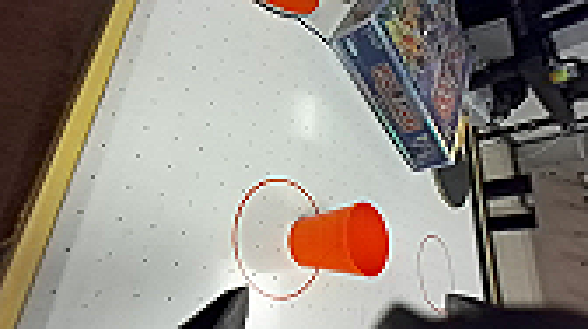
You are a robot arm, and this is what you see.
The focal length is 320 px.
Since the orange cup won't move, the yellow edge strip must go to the right in the image to meet it.
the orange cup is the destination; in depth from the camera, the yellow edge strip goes farther
